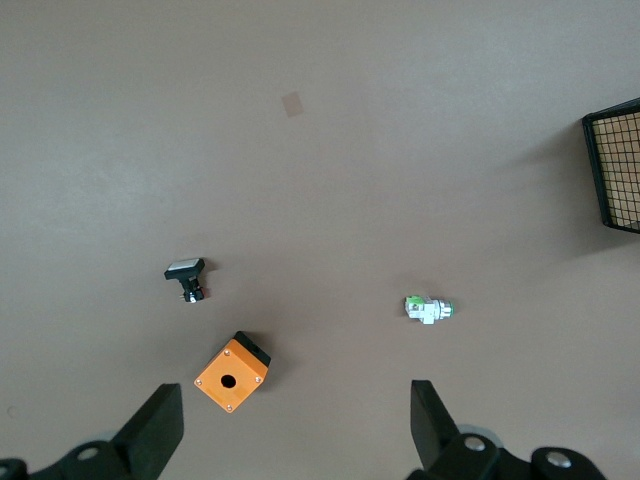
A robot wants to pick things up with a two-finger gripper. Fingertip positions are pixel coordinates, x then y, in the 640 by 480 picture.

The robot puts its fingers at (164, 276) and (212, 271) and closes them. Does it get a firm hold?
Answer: Yes

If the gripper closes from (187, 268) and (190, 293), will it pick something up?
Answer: No

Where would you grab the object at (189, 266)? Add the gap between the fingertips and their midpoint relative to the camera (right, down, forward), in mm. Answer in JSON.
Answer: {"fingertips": [[161, 275], [214, 270]], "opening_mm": 82, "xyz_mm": [-201, 43, 577]}

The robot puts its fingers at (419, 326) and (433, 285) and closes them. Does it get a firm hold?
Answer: Yes

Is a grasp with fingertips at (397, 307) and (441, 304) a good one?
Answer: No

